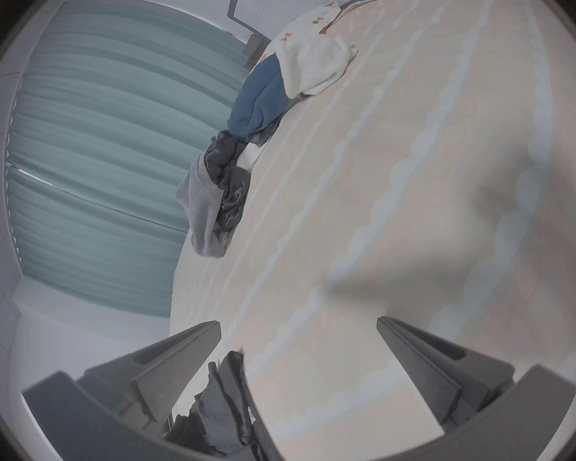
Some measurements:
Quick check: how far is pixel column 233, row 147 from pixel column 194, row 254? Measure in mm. It's about 509 millimeters.
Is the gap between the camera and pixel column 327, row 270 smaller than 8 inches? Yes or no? Yes
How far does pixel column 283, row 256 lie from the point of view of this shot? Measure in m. Estimated at 0.185 meters.
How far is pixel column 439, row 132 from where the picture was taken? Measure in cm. I'd estimate 8.5 centimeters.
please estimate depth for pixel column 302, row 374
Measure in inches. Around 4.6 inches.
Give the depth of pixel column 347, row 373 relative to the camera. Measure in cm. Around 9.1 centimeters.
